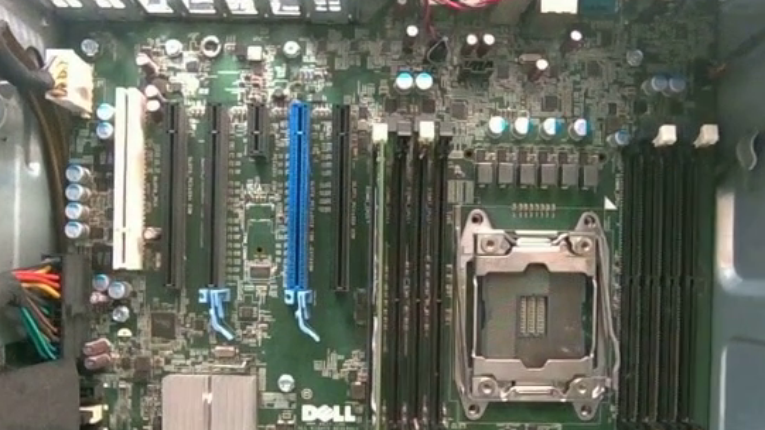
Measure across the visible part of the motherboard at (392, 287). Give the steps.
Actual size ~ 29.9 cm
Edge pixels: (94, 287), (703, 287)
Size in pixels = 703 - 94 = 609 px
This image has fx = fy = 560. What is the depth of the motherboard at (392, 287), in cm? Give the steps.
Depth = focal length * actual size / size in pixels = 560 * 29.9 / 609 = 27.5 cm
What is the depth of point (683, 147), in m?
0.265
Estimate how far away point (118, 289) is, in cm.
26.7
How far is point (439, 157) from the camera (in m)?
0.270
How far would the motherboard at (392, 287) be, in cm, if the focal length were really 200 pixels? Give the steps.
Depth = focal length * actual size / size in pixels = 200 * 29.9 / 609 = 9.8 cm
